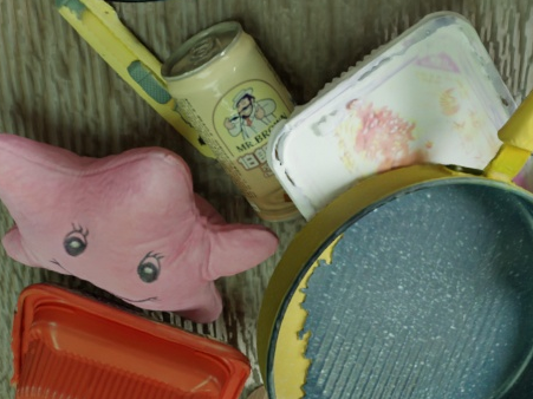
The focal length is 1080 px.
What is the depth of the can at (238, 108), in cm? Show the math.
Edge pixels: (184, 42), (297, 214)
True size ≈ 12.3 cm
Size in pixels = √((297 − 184)² + (214 − 42)²) = 206 px
Distance = focal length × true size / size in pixels = 1080 × 12.3 / 206 = 64.5 cm
